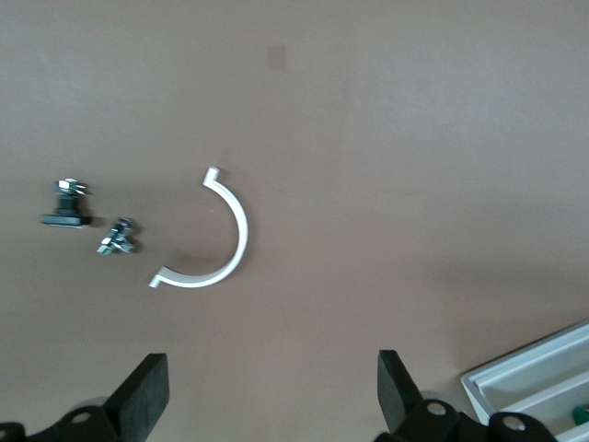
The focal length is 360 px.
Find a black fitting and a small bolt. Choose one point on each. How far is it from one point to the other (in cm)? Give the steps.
Black fitting: at (65, 205), depth ≈ 47.5 cm
Small bolt: at (116, 236), depth ≈ 49.3 cm
Offset in the image plane ≈ 7.3 cm
Depth offset = 49.3 − 47.5 = 1.8 cm
Distance = √(offset in the image plane² + depth offset²) = √(7.3² + 1.8²) = 7.5 cm
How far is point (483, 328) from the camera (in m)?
0.565
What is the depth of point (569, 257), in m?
0.540
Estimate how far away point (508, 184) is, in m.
0.510
